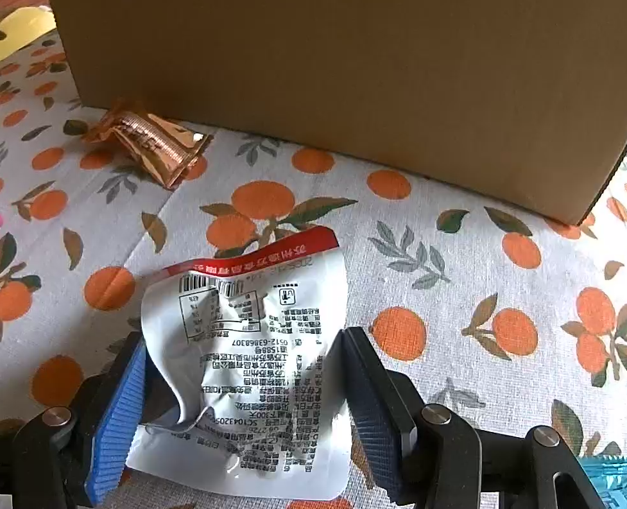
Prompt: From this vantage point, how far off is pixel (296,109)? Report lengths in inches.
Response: 6.9 inches from the camera.

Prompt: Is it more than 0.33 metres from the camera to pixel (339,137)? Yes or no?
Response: no

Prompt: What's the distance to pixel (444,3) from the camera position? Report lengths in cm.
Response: Around 11.7 centimetres.

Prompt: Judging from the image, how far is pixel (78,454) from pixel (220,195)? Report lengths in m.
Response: Estimated: 0.127 metres.

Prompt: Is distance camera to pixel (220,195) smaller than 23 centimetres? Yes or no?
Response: yes

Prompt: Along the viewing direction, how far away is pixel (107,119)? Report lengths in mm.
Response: Pixel (107,119) sits about 175 millimetres away.

